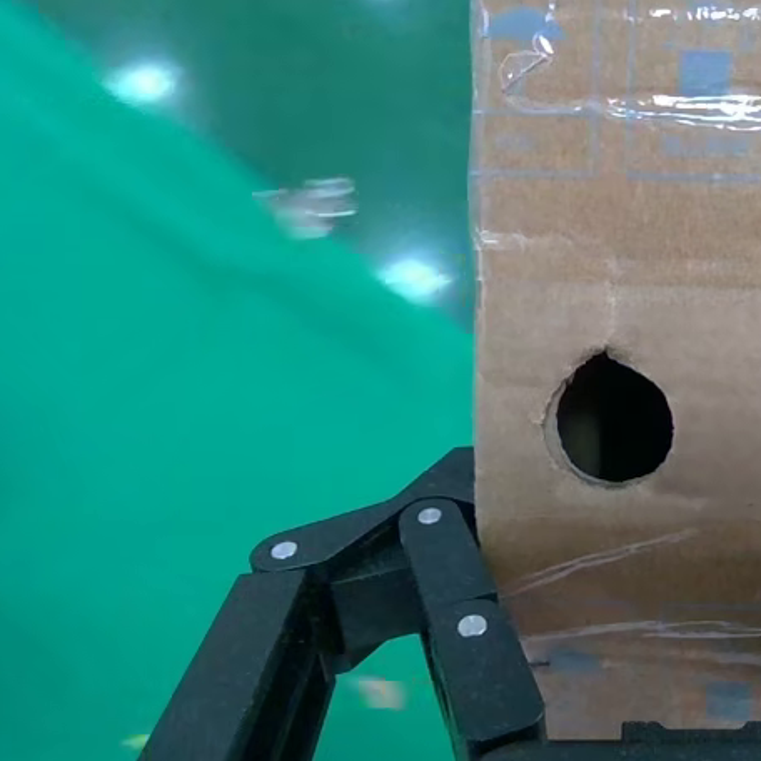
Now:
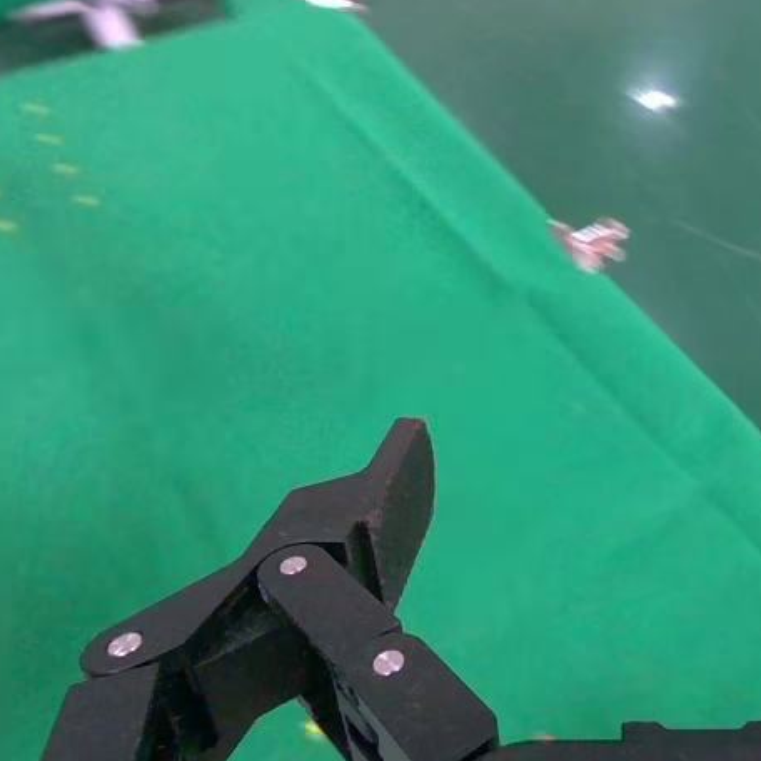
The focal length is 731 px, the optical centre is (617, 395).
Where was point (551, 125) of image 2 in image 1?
[241, 81]
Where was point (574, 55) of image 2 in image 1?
out of view
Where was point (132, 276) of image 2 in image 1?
out of view
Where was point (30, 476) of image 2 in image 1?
out of view
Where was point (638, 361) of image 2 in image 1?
[386, 315]
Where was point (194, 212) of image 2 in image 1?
out of view
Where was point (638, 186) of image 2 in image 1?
[347, 132]
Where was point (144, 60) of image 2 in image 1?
out of view
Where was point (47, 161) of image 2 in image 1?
out of view
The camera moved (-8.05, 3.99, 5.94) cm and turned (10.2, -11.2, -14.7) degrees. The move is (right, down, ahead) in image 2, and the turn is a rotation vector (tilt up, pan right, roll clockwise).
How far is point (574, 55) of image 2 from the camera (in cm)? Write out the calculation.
In image 1: out of view, so can't triangulate
Estimated depth: about 83.3 cm
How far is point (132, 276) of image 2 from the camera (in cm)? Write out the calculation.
In image 1: out of view, so can't triangulate
Estimated depth: about 65.8 cm
